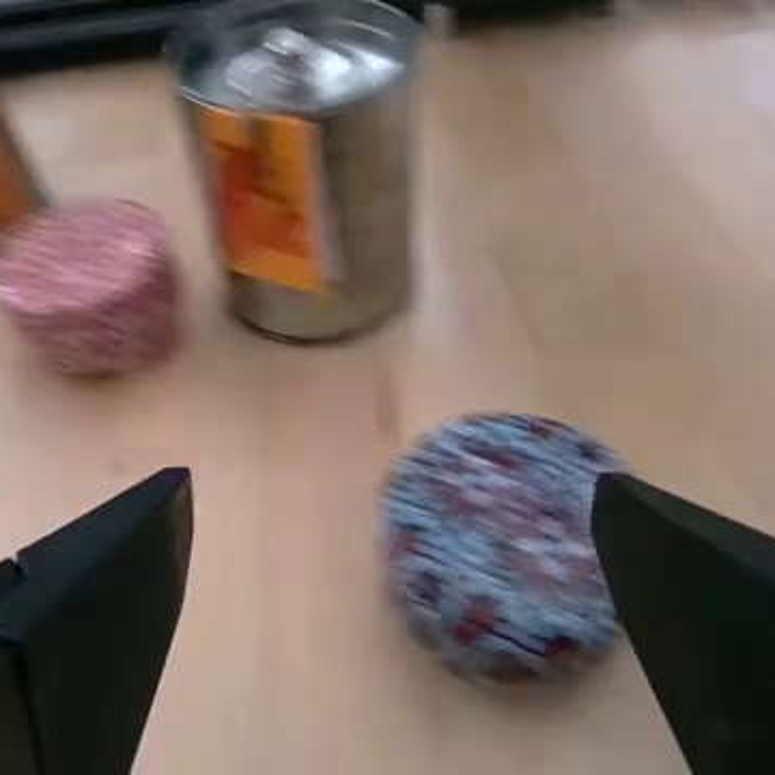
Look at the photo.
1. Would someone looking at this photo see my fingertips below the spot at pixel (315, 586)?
no
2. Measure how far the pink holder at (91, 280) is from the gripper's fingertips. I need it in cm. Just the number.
15.7
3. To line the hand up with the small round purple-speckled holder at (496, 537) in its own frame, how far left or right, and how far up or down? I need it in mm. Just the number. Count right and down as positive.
[+25, +29]
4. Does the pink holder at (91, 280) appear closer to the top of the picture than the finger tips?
yes
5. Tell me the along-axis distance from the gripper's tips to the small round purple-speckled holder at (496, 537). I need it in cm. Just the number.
3.7
